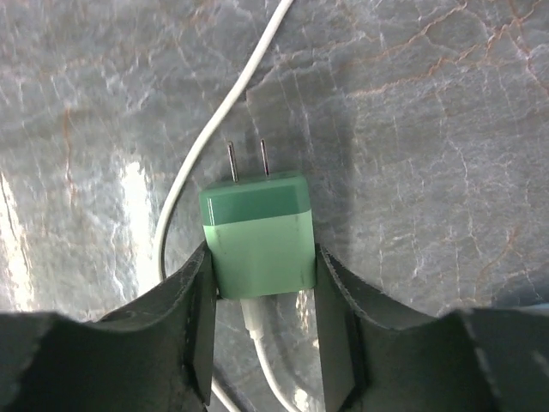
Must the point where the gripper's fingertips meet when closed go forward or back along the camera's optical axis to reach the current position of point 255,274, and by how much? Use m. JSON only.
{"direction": "back", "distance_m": 0.021}

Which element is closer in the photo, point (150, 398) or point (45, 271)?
point (150, 398)

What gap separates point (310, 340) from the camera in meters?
0.166

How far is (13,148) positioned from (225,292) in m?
0.111

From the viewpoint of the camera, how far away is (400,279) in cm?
15.9

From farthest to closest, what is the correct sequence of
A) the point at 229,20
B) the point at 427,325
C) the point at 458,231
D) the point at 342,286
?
the point at 458,231, the point at 229,20, the point at 342,286, the point at 427,325

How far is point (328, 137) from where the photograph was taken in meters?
0.144

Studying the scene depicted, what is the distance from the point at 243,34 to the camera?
0.134 meters

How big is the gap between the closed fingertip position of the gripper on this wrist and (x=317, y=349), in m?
0.059

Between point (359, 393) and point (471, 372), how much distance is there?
42mm

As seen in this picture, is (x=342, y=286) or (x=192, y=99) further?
(x=192, y=99)

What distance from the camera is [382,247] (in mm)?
156

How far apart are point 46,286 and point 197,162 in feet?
0.312

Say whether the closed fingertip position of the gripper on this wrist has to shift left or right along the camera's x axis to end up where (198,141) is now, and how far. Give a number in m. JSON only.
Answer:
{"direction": "left", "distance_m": 0.030}

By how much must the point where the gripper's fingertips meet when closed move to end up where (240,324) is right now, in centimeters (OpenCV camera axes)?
(-1.4, 3.7, 1.5)

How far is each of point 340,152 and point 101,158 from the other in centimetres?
10.4

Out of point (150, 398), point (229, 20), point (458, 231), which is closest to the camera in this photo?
point (150, 398)

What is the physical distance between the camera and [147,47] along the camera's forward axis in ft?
0.443

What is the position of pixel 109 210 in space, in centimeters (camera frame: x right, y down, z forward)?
(-7.4, 0.2, 15.0)

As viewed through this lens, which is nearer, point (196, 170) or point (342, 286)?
point (342, 286)

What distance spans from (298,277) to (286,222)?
22mm

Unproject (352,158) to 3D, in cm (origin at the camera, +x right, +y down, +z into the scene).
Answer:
(3.5, -2.1, 14.6)

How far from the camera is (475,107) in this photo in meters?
0.142

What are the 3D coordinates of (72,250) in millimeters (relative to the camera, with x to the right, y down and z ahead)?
(-93, 20, 154)

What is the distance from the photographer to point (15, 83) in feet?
0.451

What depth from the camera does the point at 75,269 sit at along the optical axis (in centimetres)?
15.6

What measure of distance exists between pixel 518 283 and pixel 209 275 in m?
0.148
